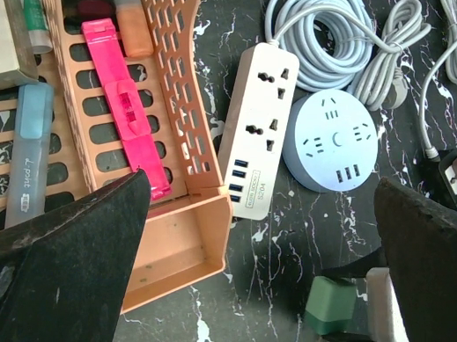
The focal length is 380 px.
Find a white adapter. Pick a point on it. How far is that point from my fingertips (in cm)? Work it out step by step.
Where the fingertips would meet: pixel (258, 179), depth ≈ 14.9 cm
White adapter: pixel (251, 144), depth ≈ 34.0 cm
Forward = object depth - fingertip depth = 34.0 - 14.9 = 19.1 cm
Right of the fingertips ≈ -0.9 cm
Down from the fingertips ≈ -0.9 cm
Straight-line distance = √(forward² + right² + down²) = √(19.1² + (-0.9)² + (-0.9)²) = 19.1 cm
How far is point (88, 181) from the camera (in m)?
0.263
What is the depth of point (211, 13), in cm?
38.4
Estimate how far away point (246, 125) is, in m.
0.340
